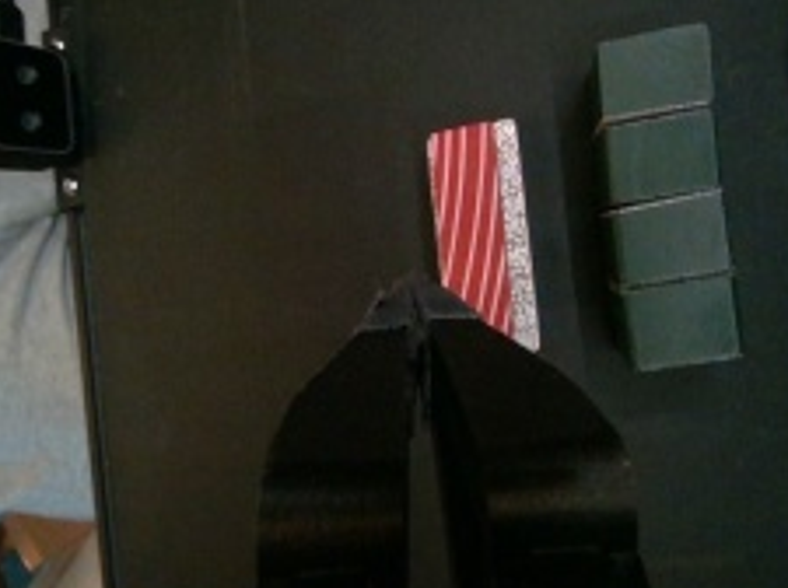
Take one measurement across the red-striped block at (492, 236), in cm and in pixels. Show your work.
Physical size ≈ 3.4 cm
Opposite edges: (440, 243), (527, 233)
Size in the image = sqrt((527 - 440)^2 + (243 - 233)^2) = 88 px
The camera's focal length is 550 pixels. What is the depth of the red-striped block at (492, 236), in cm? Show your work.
Depth = focal length * physical size / size in the image = 550 * 3.4 / 88 = 21.2 cm
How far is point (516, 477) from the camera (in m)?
0.07
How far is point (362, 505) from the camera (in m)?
0.07
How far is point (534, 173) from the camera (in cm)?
23.2
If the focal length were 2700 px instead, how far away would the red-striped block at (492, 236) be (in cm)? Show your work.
Depth = focal length * physical size / size in the image = 2700 * 3.4 / 88 = 104.3 cm
